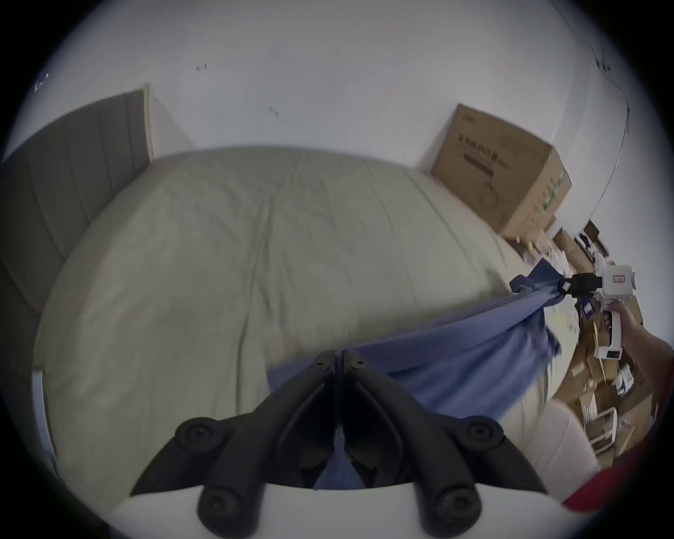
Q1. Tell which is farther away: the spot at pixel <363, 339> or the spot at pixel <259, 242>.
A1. The spot at pixel <259, 242>.

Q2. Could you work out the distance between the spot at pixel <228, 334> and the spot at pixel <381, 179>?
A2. 27.6 inches.

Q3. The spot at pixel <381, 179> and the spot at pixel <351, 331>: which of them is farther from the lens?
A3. The spot at pixel <381, 179>.

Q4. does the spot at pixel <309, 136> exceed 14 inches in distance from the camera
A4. Yes.

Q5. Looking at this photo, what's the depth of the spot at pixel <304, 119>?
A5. 27.5 inches.

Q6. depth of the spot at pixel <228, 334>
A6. 8.3 inches.

